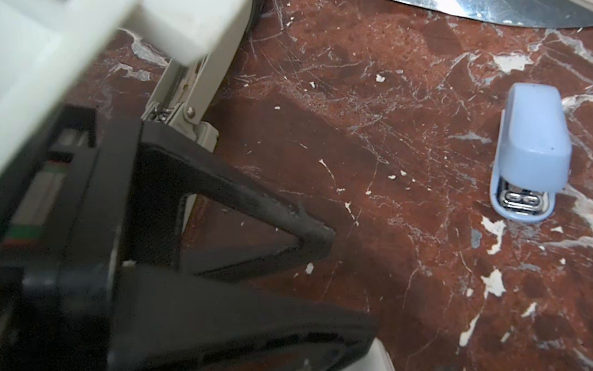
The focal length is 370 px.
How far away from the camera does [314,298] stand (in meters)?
0.17

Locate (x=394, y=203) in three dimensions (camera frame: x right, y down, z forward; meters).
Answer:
(0.050, 0.008, 0.180)

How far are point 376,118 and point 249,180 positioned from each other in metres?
0.10

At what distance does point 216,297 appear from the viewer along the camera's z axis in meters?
0.09

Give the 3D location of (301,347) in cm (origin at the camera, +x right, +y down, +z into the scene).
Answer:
(0.2, 4.2, 10.5)

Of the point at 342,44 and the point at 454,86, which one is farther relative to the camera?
the point at 342,44

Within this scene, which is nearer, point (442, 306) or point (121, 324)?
point (121, 324)

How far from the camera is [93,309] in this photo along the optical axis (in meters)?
0.08

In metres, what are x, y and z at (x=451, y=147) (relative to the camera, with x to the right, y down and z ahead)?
(0.082, -0.018, 0.183)

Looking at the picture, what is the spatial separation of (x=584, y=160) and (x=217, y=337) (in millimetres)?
179

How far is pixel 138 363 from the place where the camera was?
0.239 ft

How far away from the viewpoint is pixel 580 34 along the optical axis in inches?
7.50

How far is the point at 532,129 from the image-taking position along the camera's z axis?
0.14 meters

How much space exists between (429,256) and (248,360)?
9.9 cm

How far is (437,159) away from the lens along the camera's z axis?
18.3 cm

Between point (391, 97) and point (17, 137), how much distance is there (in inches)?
7.03

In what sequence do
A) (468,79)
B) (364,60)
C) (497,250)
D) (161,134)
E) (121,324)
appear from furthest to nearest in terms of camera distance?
(364,60), (468,79), (497,250), (161,134), (121,324)

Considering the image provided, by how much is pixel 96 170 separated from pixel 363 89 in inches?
6.01

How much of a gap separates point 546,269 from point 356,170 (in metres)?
0.10

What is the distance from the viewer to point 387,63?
22.2cm

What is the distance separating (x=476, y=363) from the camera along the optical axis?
0.453 ft

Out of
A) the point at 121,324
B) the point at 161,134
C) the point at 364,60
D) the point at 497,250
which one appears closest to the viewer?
the point at 121,324

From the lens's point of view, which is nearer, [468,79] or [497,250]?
[497,250]
